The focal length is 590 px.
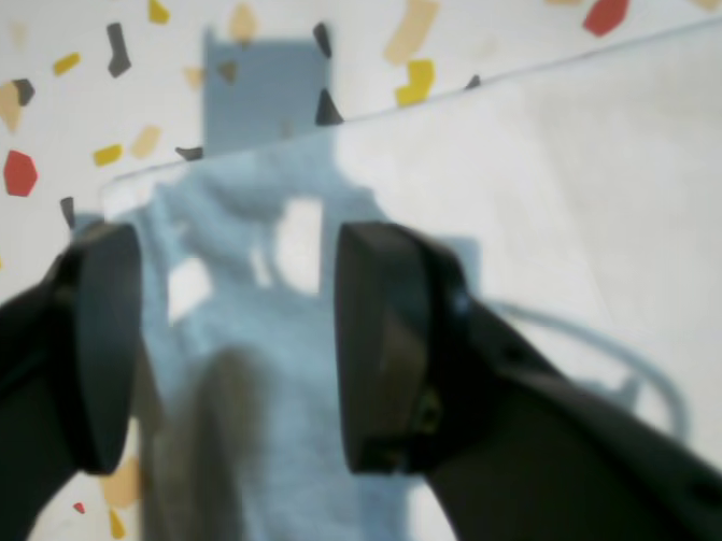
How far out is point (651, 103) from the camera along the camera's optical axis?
0.15 meters

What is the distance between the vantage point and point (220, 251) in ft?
0.55

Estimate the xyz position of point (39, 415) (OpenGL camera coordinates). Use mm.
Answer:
(-47, -21, -77)

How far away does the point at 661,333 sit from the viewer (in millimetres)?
157

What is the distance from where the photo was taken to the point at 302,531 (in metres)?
0.17

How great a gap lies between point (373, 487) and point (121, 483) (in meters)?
0.08

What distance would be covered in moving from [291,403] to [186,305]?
0.141ft

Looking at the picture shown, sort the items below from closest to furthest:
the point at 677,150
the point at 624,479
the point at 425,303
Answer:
the point at 624,479
the point at 425,303
the point at 677,150

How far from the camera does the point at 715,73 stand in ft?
0.50

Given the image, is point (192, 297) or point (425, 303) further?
point (192, 297)

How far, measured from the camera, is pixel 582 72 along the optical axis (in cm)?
15.4

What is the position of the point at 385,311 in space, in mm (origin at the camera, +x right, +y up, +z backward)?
(3, -6, -87)

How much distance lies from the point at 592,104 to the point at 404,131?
4.4 cm

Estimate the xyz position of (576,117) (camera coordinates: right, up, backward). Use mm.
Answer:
(50, 36, -155)

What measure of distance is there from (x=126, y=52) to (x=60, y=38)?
22 mm

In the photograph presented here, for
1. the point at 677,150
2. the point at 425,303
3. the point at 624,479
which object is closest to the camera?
the point at 624,479

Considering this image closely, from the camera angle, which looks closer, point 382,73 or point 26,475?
point 26,475

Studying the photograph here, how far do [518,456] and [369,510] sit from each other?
106mm

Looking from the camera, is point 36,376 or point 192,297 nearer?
point 36,376

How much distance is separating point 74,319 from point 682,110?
14.3cm

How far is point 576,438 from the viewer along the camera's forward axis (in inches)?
2.69

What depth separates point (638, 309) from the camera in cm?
15.7

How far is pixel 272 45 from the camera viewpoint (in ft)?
0.53
